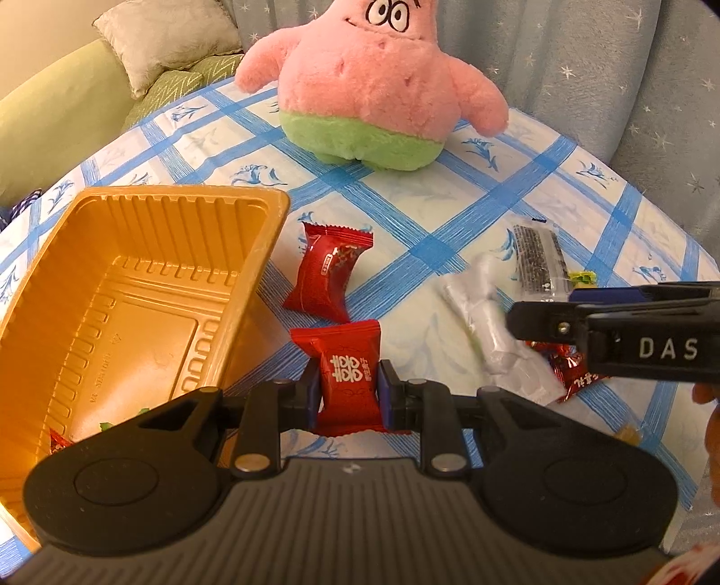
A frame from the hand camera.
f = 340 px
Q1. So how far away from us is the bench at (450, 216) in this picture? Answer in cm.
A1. 27.6

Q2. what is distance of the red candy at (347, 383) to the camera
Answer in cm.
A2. 13.6

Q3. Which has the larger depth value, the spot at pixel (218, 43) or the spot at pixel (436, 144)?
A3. spot at pixel (218, 43)

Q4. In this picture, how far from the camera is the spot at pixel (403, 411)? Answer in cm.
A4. 10.1

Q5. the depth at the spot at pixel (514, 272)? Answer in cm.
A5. 24.2

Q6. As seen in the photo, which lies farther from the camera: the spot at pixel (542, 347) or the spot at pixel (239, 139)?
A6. spot at pixel (239, 139)

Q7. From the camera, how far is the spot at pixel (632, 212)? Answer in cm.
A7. 29.1

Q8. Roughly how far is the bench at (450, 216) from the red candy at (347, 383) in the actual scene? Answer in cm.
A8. 19.3

